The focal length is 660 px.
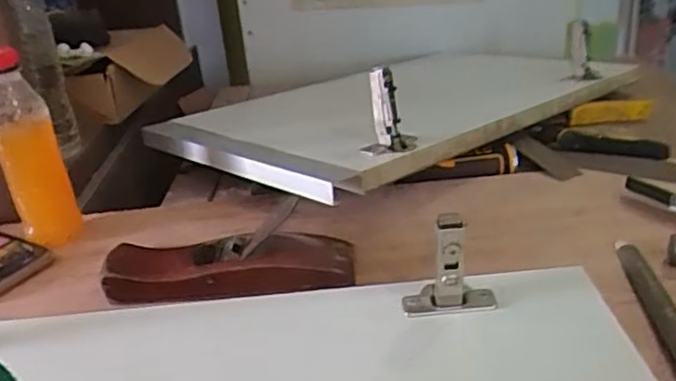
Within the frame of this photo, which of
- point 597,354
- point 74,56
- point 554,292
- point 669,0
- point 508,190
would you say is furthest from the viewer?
point 669,0

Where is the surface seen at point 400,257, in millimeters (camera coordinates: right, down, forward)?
(52, 55, 541)

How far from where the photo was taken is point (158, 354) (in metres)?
0.418

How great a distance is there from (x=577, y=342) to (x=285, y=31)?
0.821 metres

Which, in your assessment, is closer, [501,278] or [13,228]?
[501,278]

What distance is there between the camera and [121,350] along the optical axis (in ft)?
1.396

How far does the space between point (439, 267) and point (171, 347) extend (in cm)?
18.0

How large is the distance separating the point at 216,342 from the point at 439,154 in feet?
0.932

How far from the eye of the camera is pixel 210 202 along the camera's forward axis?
2.176 feet

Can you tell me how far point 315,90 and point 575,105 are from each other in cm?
33.2

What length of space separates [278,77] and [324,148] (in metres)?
0.611

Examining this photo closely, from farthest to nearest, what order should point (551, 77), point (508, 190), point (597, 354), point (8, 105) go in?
1. point (551, 77)
2. point (508, 190)
3. point (8, 105)
4. point (597, 354)

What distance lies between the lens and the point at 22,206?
0.585 m

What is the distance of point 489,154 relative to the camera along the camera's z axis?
0.668 metres

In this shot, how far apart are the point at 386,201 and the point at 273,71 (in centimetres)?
62.2

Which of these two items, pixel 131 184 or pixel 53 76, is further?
pixel 131 184

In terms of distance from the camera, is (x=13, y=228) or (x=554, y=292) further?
(x=13, y=228)

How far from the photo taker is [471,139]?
2.086 feet

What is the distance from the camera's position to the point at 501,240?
1.825ft

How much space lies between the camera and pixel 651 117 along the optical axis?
78.3 centimetres

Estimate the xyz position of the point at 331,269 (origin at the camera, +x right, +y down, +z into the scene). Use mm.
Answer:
(-5, 60, 499)

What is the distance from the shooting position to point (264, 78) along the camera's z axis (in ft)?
3.912

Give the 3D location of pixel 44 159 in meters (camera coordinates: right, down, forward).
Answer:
(-0.259, -0.028, 0.583)
